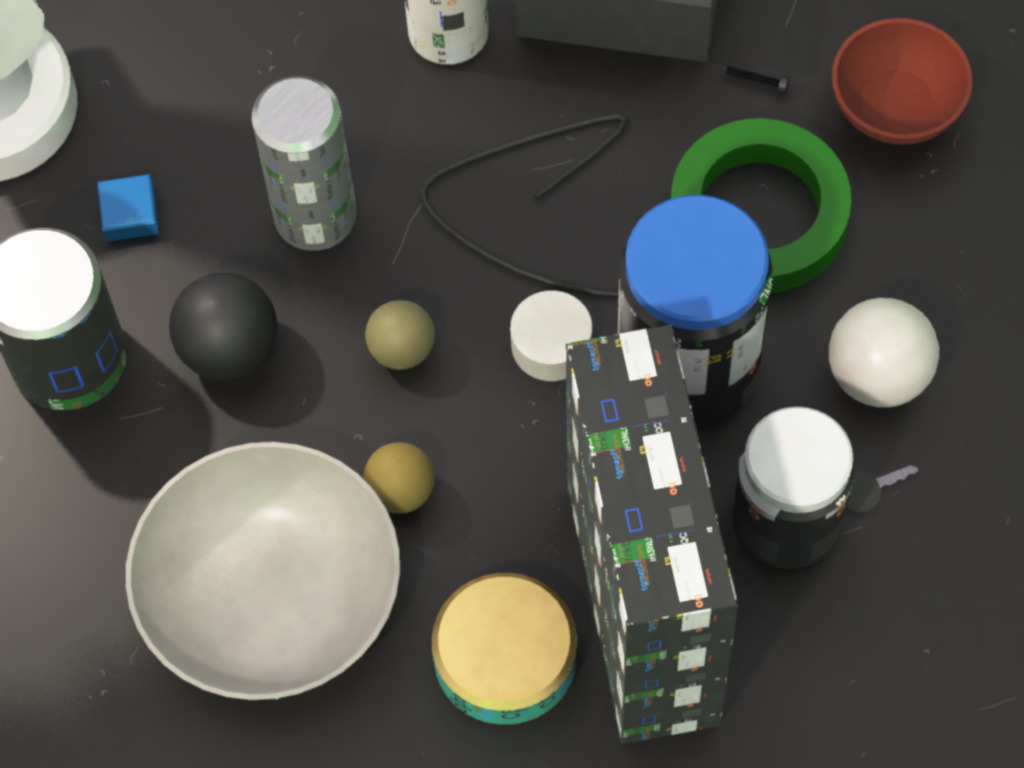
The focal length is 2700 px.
Question: What's the camera's distance to the cylinder at x=547, y=333?
Answer: 1.67 m

Question: How far into the scene is the can at x=504, y=648, counting from the camera?
Answer: 1.57 m

Question: Can you estimate how far the spot at x=591, y=597 is from the cylinder at x=547, y=333?
Answer: 0.17 m

Question: What distance is the bowl at x=901, y=80 from the camera at?
Answer: 1.76 m

Question: What's the spatial distance between the bolt at x=760, y=78 and the can at x=504, y=648?
Answer: 0.43 m

Question: What distance is the bolt at x=760, y=78 from the camera at?
Answer: 1.76 m

Question: The spot at x=574, y=54 — depth?
Answer: 1.78 m

Question: Need depth of the spot at x=1022, y=339 from the camera.
Answer: 1.69 m

